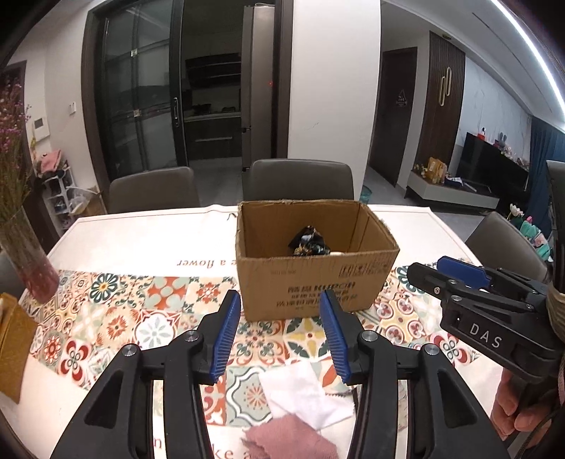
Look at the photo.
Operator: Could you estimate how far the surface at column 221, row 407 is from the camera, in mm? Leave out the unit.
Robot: 232
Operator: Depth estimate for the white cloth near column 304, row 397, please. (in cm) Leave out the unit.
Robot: 24.4
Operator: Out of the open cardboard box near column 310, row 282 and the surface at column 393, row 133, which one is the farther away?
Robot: surface at column 393, row 133
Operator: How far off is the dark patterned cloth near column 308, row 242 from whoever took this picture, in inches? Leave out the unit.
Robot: 14.2
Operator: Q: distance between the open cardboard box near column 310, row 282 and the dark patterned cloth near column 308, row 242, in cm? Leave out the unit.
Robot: 8.4
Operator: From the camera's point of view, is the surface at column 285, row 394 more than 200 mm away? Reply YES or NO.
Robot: YES
